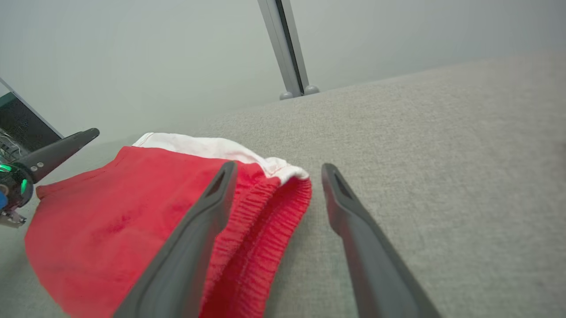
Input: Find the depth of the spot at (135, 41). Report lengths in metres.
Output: Around 0.55 metres.
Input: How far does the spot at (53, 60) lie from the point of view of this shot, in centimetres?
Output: The depth is 62 centimetres.
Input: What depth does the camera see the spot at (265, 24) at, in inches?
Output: Roughly 19 inches.
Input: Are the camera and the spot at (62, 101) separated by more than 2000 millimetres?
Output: No
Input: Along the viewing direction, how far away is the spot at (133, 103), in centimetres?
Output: It's roughly 68 centimetres from the lens.
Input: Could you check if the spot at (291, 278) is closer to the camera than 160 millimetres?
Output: Yes
